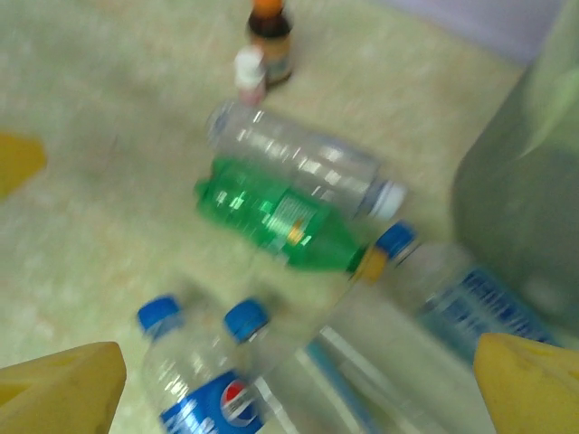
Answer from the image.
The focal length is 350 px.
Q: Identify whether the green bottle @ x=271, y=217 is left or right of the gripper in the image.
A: Left
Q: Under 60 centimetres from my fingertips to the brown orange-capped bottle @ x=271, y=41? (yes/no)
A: Yes
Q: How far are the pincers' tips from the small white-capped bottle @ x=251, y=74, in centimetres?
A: 30.4 centimetres
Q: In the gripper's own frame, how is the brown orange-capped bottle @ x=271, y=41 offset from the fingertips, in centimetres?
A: 2.1 centimetres to the left, 8.5 centimetres up, 30.2 centimetres forward
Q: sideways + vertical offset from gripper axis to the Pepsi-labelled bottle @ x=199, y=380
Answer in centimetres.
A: 6.1 centimetres to the left, 11.7 centimetres down
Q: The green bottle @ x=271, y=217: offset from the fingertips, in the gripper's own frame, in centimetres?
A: 1.7 centimetres to the left, 3.8 centimetres down, 17.0 centimetres forward
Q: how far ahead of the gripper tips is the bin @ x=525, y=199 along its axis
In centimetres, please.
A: 14.0 centimetres
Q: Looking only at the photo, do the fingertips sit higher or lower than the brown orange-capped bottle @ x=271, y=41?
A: Lower
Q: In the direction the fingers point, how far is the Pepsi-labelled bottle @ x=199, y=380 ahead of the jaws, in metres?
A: 0.091 metres
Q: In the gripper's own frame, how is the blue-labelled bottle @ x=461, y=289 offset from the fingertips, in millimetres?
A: 119 millimetres to the right, 79 millimetres down, 136 millimetres forward
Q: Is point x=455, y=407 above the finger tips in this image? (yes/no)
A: No
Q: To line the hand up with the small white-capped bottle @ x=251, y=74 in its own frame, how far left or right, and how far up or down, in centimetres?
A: 4.2 centimetres to the left, 5.5 centimetres up
